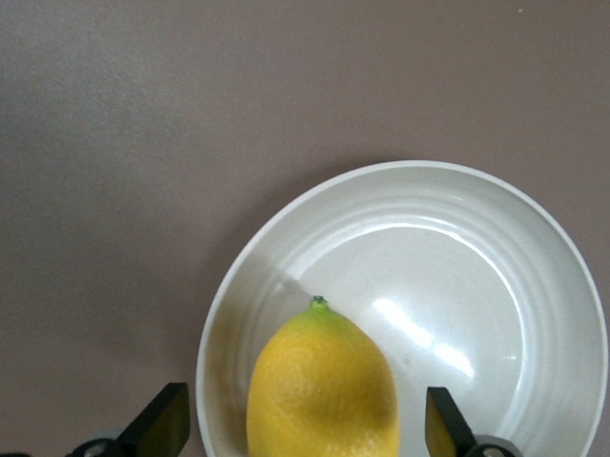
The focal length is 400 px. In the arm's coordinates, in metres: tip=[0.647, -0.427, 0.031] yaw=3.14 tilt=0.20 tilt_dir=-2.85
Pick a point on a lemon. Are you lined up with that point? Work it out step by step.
Lemon: at (322, 402)
Spot straight below the gripper: (308, 405)
Gap right in the image ≈ 0.002 m
Gap up in the image ≈ 0.012 m
Image right, in the arm's axes = (cos(yaw), sin(yaw)) = (cos(3.14), sin(3.14)) = (-1.000, 0.002)
Image up, in the arm's axes = (-sin(yaw), cos(yaw)) = (-0.002, -1.000)
Move = gap right * image right + gap up * image up = 0.002 * (-1.000, 0.002) + 0.012 * (-0.002, -1.000) = (-0.002, -0.012) m
New position = tip + move = (0.647, -0.427) + (-0.002, -0.012) = (0.645, -0.439) m
Distance to move = sqrt((-0.002)^2 + (-0.012)^2) = 0.012 m
Lined up (within 0.02 m)? 0.012 < 0.02, so yes
